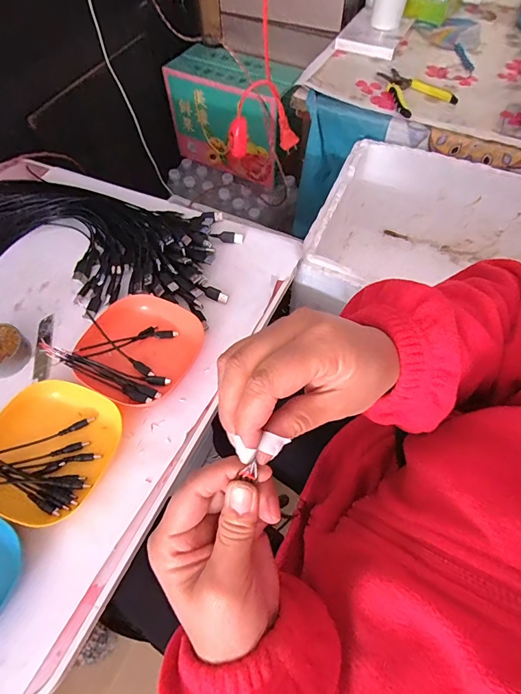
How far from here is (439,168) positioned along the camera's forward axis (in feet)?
2.269

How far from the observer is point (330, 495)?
421 mm

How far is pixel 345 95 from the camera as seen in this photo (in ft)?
2.409

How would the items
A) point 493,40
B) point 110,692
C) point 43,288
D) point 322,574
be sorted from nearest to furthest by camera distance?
point 322,574 < point 43,288 < point 110,692 < point 493,40

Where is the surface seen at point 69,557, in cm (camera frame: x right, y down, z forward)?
(-18.5, 20.4, 37.1)

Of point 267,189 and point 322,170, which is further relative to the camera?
point 267,189

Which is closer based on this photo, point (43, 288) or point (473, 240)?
point (43, 288)

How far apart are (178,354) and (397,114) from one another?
1.988ft

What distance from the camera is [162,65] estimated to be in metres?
0.935

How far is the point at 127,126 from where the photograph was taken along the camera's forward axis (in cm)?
88.7

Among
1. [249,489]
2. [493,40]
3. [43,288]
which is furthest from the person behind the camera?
[493,40]

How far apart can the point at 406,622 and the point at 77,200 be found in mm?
655

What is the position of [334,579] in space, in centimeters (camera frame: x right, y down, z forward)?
(5.6, 17.4, 28.7)

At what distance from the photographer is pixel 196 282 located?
20.08 inches

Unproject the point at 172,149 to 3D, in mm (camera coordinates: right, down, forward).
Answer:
(-249, -559, 1084)

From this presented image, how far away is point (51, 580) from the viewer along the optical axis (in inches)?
14.30

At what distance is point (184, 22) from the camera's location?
2.894ft

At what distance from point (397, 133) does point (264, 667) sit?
0.795 m

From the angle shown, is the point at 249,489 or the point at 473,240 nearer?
the point at 249,489

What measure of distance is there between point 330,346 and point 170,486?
0.917 feet

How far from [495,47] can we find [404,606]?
1095 millimetres

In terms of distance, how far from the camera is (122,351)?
46.7 centimetres

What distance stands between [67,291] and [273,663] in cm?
49.5
